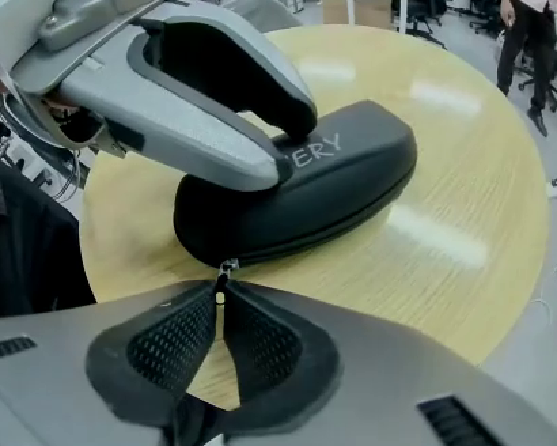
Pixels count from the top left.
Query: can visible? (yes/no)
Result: no
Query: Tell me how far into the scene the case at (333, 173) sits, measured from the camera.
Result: Roughly 0.114 m.
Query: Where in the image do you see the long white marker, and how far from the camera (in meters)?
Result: I don't see a long white marker.
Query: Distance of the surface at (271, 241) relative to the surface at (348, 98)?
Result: 0.194 m
